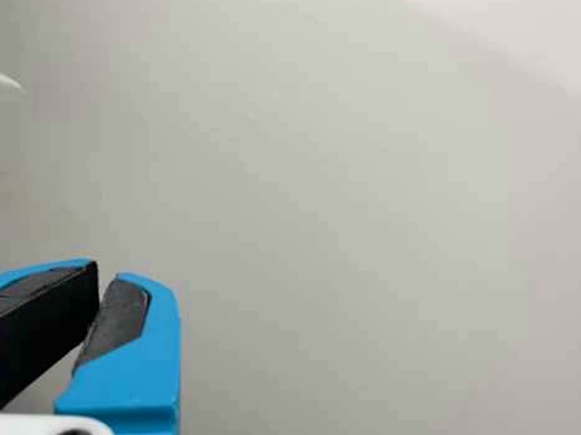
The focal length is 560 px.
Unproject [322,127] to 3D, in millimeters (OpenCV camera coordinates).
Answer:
(46, -127, 802)

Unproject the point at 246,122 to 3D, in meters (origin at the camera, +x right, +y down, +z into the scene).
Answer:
(-0.062, -0.135, 0.801)

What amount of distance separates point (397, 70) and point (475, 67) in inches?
4.29

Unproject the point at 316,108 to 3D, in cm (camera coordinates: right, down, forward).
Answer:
(3.7, -15.4, 80.3)

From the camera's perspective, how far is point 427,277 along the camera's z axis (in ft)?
2.613

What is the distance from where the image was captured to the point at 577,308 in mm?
799

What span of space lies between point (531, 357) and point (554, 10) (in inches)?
19.14

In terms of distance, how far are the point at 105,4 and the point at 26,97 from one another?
0.173 m

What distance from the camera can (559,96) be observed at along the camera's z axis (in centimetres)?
81.1

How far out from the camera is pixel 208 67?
0.803 m

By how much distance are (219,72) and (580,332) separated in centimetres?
62.4

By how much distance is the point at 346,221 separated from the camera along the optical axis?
0.797 meters

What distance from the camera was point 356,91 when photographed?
2.641 feet

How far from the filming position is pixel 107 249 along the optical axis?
2.590 feet

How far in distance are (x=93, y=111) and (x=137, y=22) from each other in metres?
0.140

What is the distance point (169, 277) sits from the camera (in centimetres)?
78.9

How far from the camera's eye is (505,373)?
794 mm

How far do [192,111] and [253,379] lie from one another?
39.1 cm
